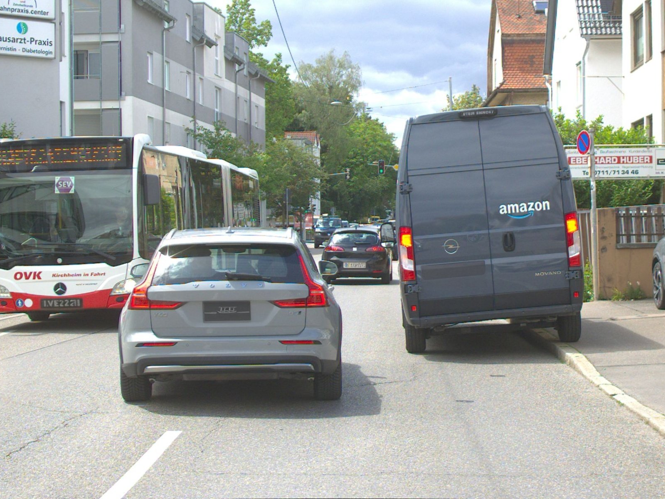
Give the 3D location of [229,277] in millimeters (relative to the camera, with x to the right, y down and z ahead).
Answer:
(-946, 260, 13040)

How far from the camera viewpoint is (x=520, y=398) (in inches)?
495

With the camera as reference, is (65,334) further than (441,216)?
Yes

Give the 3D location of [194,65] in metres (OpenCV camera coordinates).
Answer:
(-6.80, -9.00, 70.25)

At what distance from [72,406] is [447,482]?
4539mm

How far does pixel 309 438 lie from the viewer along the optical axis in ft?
33.6

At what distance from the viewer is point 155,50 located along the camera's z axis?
63.1 metres

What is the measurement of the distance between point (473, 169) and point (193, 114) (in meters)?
55.2

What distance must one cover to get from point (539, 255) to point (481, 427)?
5.23 meters

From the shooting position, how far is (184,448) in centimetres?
968

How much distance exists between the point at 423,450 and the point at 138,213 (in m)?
13.8

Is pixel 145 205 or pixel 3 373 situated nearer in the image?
pixel 3 373

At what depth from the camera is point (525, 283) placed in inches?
618

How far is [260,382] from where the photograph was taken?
37.1ft

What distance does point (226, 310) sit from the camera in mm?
10963

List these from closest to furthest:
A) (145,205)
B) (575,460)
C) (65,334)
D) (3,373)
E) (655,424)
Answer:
(575,460) → (655,424) → (3,373) → (65,334) → (145,205)

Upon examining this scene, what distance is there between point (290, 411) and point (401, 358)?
15.8 feet

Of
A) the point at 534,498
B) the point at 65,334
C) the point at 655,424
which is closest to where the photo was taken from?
the point at 534,498

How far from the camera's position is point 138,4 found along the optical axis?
6133 centimetres

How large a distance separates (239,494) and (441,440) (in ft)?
7.57

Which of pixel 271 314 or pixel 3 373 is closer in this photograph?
pixel 271 314

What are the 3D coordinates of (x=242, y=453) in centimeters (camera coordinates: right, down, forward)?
(-59, 133, 936)

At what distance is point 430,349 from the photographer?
1572 cm
